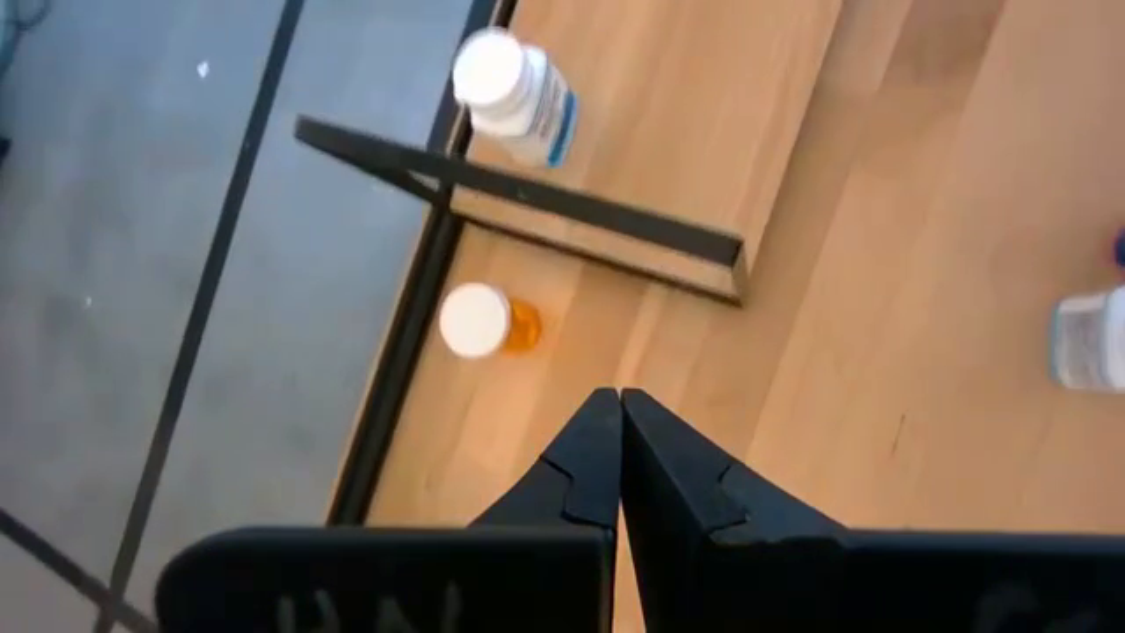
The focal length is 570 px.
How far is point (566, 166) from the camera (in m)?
0.359
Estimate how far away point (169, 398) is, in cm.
159.4
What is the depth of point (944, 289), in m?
0.323
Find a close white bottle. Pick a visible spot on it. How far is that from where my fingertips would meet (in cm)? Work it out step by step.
Where the fingertips would meet: at (619, 421), depth ≈ 11.0 cm
Close white bottle: at (517, 97), depth ≈ 28.0 cm
Ahead = object depth - fingertip depth = 28.0 - 11.0 = 17.0 cm
Right of the fingertips ≈ -3.4 cm
Down from the fingertips ≈ -13.0 cm
Total distance = sqrt(ahead^2 + right^2 + down^2) = sqrt(17.0^2 + (-3.4)^2 + (-13.0)^2) = 21.7 cm
